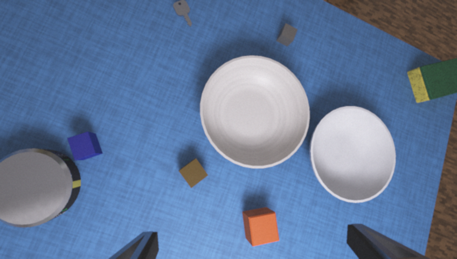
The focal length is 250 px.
1. Where is the block @ (x=260, y=226) left-right relative to the gripper fingers, and how far? Reply in plain English.
In the left-right direction, the block @ (x=260, y=226) is displaced from the claw by 3.5 centimeters to the right.
2. Right or left: which way to slide the gripper toward the bowl @ (x=254, y=111)? Reply in plain English.
To bring the tool in line with the bowl @ (x=254, y=111), nudge it right.
3. Give me the in-plane correction for aiming the gripper at the block @ (x=286, y=34). Reply in plain English.
Pointing the fingers straight at the block @ (x=286, y=34) calls for a shift of 8.3 centimeters to the right and 13.2 centimeters up.
4. What distance is the surface at (x=78, y=22) from the robot's fingertips? Reply in plain English.
Right now, the surface at (x=78, y=22) is 36.4 centimeters from the gripper tips.
5. Along the tool's pointing axis, how far past the tip is the can? Reply in plain English.
In the pointing direction, the distance still to close between the jaws and the can is 17.3 centimeters.
6. The key closer than 25 centimeters to the fingertips? Yes or no?
no
